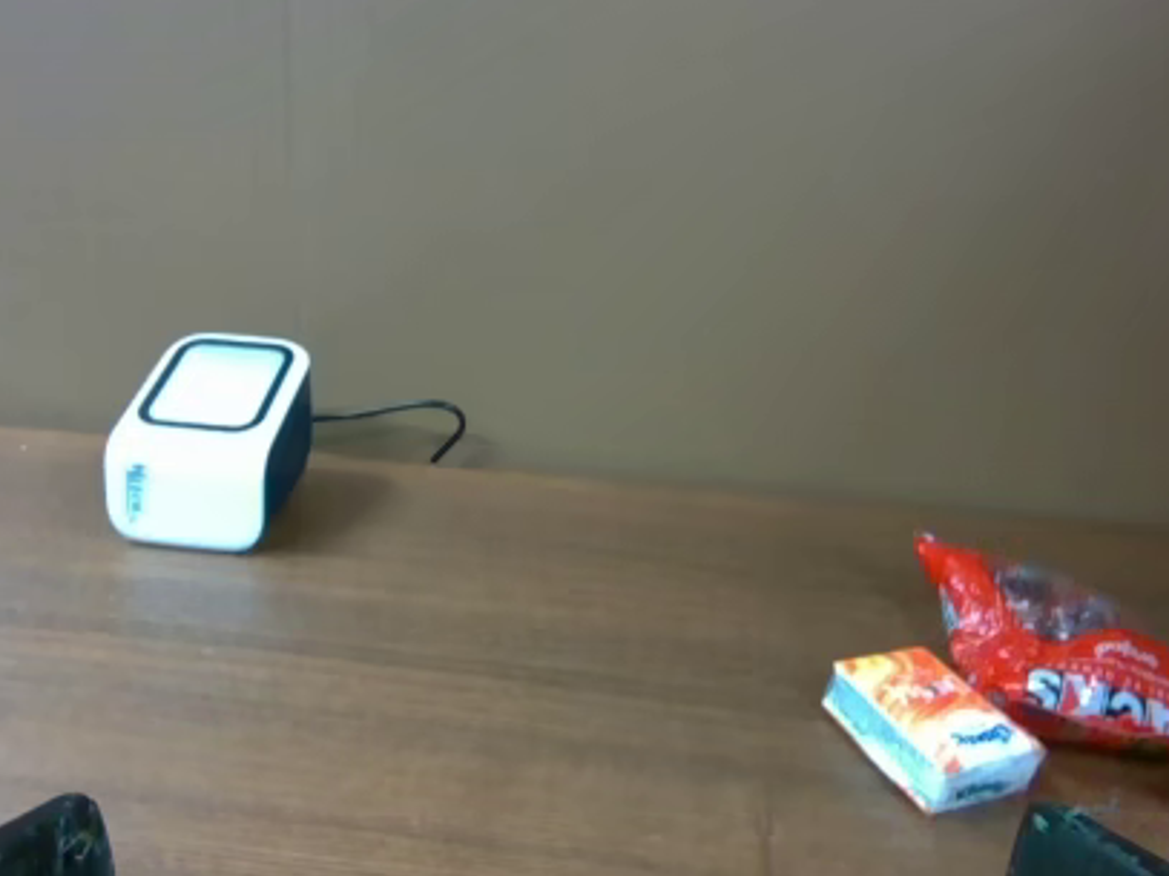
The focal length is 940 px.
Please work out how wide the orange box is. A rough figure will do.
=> 51 mm
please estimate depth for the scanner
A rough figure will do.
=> 494 mm
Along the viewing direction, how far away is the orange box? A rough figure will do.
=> 365 mm
